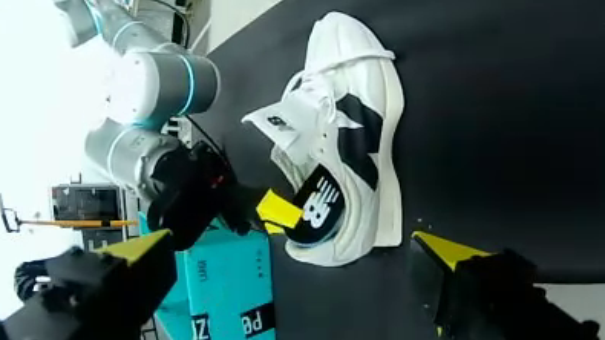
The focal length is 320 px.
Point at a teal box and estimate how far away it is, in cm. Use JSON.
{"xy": [216, 316], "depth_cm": 45.7}
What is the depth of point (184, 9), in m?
3.46
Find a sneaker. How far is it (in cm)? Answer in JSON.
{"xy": [333, 123], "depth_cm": 32.1}
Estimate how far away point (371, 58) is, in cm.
33.4
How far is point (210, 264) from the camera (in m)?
0.47
